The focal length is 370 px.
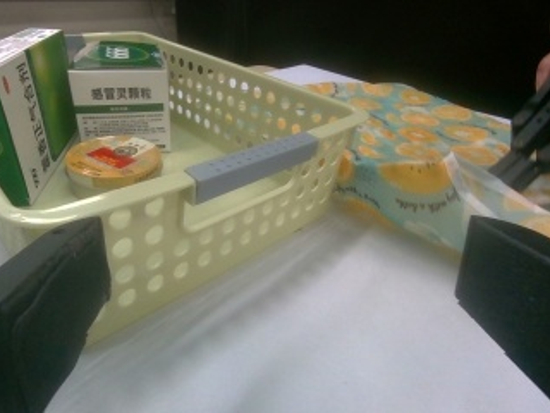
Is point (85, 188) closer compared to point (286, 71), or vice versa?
point (85, 188)

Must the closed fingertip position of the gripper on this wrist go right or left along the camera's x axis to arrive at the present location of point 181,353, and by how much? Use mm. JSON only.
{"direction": "left", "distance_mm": 45}

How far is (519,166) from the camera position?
30.1 centimetres

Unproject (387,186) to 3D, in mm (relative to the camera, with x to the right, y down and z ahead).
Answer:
(75, -13, 257)

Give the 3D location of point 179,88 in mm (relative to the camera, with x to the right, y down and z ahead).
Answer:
(-96, -118, 366)

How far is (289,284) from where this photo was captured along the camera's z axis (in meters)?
0.223

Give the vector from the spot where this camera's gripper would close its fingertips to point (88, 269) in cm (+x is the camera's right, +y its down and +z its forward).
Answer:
(-4.1, 0.6, -3.5)

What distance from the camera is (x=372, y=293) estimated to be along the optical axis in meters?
0.226

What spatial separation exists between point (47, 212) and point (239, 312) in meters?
0.117

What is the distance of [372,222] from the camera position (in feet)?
0.945

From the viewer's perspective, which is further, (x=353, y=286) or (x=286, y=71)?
(x=286, y=71)

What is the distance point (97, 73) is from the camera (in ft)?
0.914

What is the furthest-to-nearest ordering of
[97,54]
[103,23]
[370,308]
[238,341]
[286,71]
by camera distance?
[103,23] → [286,71] → [97,54] → [370,308] → [238,341]

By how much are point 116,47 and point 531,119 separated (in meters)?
0.353

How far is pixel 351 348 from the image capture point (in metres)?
0.192

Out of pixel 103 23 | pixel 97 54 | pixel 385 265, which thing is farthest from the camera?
pixel 103 23

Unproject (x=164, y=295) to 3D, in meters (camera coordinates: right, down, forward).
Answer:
(-0.058, 0.046, 0.189)

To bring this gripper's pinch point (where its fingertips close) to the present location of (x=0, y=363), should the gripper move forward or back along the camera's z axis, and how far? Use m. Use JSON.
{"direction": "back", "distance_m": 0.060}

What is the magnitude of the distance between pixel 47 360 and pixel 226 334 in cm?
13.1

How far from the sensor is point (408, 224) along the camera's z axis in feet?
0.847

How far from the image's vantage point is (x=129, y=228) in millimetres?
146

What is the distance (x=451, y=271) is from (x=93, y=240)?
0.235 m

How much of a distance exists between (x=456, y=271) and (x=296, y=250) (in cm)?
10.6

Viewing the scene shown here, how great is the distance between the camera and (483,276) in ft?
0.278

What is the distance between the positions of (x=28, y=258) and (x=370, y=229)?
24.4cm

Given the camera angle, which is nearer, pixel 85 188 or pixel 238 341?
pixel 238 341

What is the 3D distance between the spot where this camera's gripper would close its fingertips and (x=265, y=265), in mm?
124
